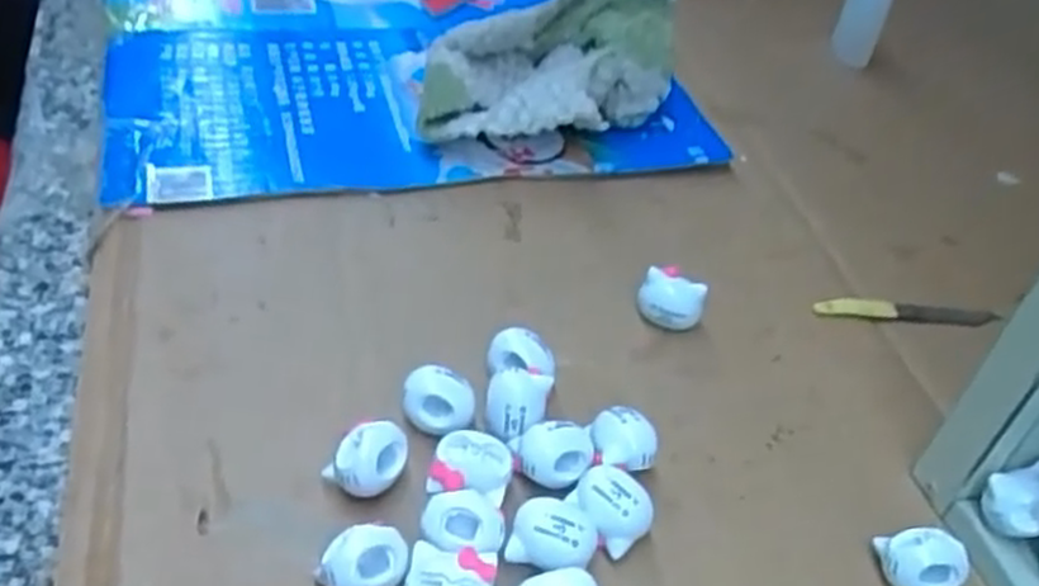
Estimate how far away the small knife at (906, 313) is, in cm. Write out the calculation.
Edges: (812, 305), (1000, 318)
Real size across the line of sight ≈ 8.2 cm
Apparent size = sqrt((1000 - 812)^2 + (318 - 305)^2) = 188 px
Focal length ≈ 950 px
Depth = focal length * real size / apparent size = 950 * 8.2 / 188 = 41.4 cm
